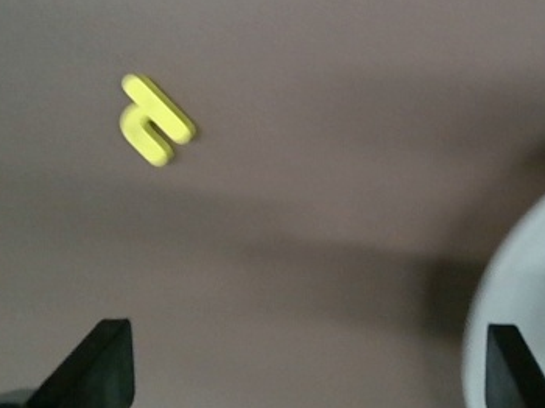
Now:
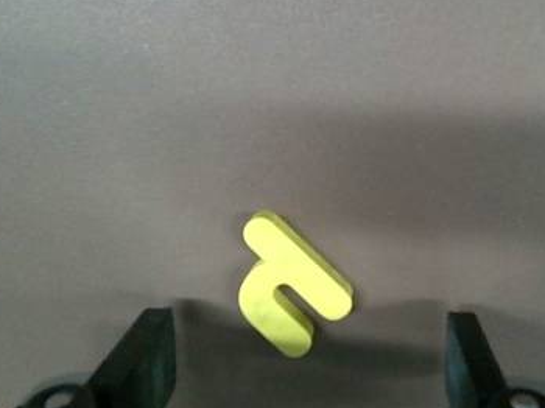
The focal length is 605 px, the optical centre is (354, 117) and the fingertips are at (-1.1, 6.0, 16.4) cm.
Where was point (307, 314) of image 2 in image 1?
[166, 140]
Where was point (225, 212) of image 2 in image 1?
[111, 72]
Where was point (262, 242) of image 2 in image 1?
[135, 92]
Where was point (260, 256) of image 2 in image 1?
[135, 101]
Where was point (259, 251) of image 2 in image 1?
[133, 98]
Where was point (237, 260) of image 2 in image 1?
[120, 102]
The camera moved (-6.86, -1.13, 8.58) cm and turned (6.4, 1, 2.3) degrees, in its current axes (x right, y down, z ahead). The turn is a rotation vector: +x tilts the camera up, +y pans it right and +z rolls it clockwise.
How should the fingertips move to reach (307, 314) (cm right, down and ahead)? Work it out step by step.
Same point in image 1: (166, 140)
Lens distortion: small
Without the rotation = (166, 140) rotated by (-6.4, -1, -2.3) degrees = (155, 216)
Shift in x = 155 - 307 = -152 px
Pixels from centre = 155 - 354 = -199 px
Depth = (focal length * move right - pixels from centre * move ahead) / shift = (605 * (-6.86) - (-199) * 8.58) / (-152) = (-4150.3 - (-1707.42)) / (-152) = -2442.88 / (-152) = 16.1 cm
Right of the camera = (x - centre x) * depth / focal length = (307 - 354) * 16.1 / 605 = -1.3 cm
Down from the camera = (y - centre y) * depth / focal length = (314 - 117) * 16.1 / 605 = 5.2 cm
Offset = (right, down, depth) - fingertips = (-1.3, 5.2, 16.1) - (-1.1, 6.0, 16.4) = (-0.2, -0.8, -0.3) cm
If I closed now, would that point be between the fingertips? yes
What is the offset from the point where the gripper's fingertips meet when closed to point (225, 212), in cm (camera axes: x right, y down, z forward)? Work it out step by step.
Same point in image 1: (111, 72)
Lens distortion: small
Without the rotation = (111, 72) rotated by (-6.4, -1, -2.3) degrees = (99, 150)
Shift in x = 99 - 225 = -126 px
Pixels from centre = 99 - 354 = -255 px
Depth = (focal length * move right - pixels from centre * move ahead) / shift = (605 * (-6.86) - (-255) * 8.58) / (-126) = (-4150.3 - (-2187.9)) / (-126) = -1962.4 / (-126) = 15.6 cm
Right of the camera = (x - centre x) * depth / focal length = (225 - 354) * 15.6 / 605 = -3.3 cm
Down from the camera = (y - centre y) * depth / focal length = (212 - 117) * 15.6 / 605 = 2.4 cm
Offset = (right, down, depth) - fingertips = (-3.3, 2.4, 15.6) - (-1.1, 6.0, 16.4) = (-2.2, -3.6, -0.8) cm
If I closed now, would that point be between the fingertips? no
